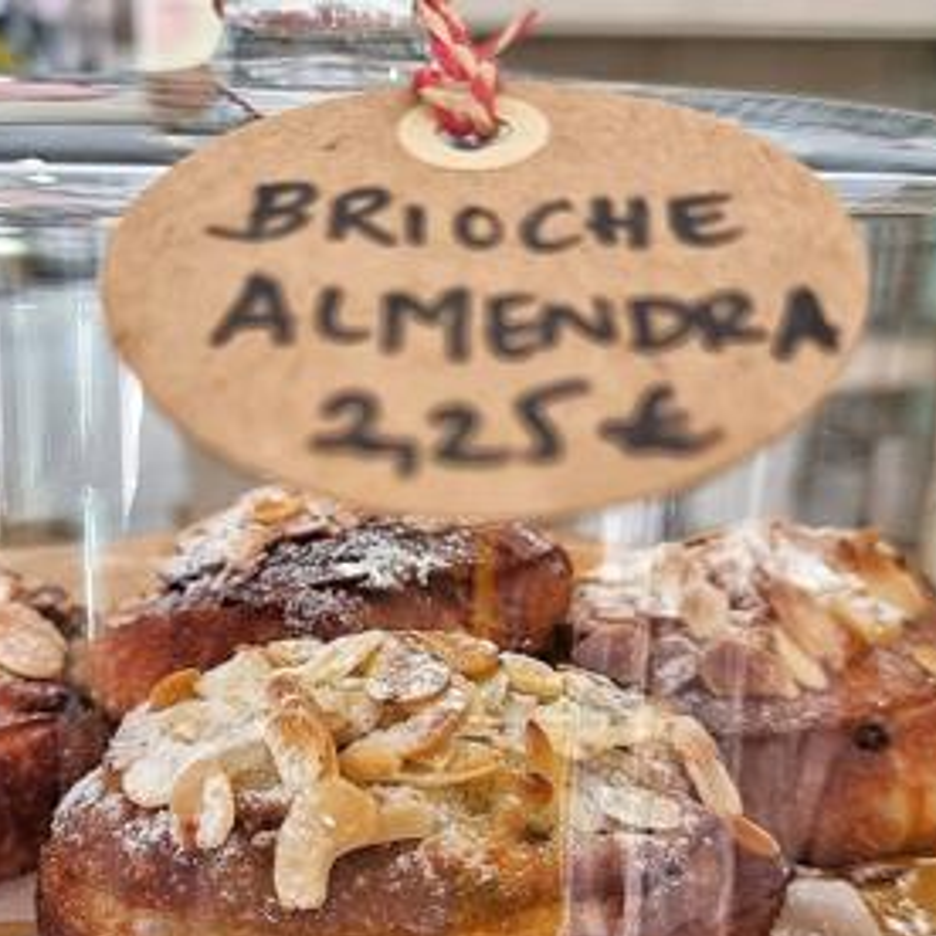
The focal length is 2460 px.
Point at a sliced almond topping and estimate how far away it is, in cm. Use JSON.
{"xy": [320, 839], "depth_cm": 31.8}
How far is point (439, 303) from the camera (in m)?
0.29
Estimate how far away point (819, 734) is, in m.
0.38
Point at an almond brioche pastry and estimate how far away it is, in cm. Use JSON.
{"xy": [398, 876], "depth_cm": 32.0}
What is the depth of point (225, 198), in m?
0.30
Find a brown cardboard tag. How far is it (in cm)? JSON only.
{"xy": [486, 303], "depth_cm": 28.7}
